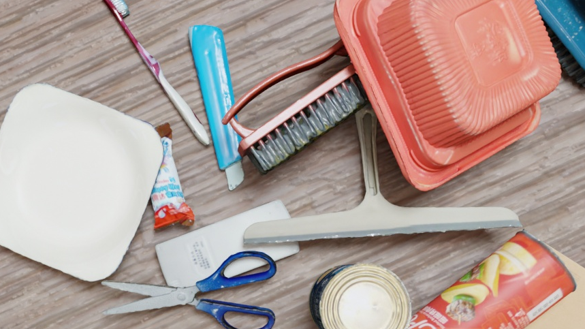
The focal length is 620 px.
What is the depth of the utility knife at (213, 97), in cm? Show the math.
Edges: (201, 25), (240, 184)
Physical size across the view ≈ 16.2 cm
Size in pixels = √((240 − 201)² + (184 − 25)²) = 164 px
Depth = focal length × physical size / size in pixels = 620 × 16.2 / 164 = 61.2 cm
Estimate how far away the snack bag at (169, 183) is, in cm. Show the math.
Edges: (161, 124), (173, 224)
Physical size across the view ≈ 9.8 cm
Size in pixels = √((173 − 161)² + (224 − 124)²) = 101 px
Depth = focal length × physical size / size in pixels = 620 × 9.8 / 101 = 60.2 cm
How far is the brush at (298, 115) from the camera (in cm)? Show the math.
Edges: (237, 149), (355, 70)
Physical size across the view ≈ 12.6 cm
Size in pixels = √((355 − 237)² + (149 − 70)²) = 142 px
Depth = focal length × physical size / size in pixels = 620 × 12.6 / 142 = 55.0 cm
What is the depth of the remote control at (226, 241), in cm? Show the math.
Edges: (159, 265), (290, 216)
Physical size across the view ≈ 13.6 cm
Size in pixels = √((290 − 159)² + (265 − 216)²) = 140 px
Depth = focal length × physical size / size in pixels = 620 × 13.6 / 140 = 60.2 cm
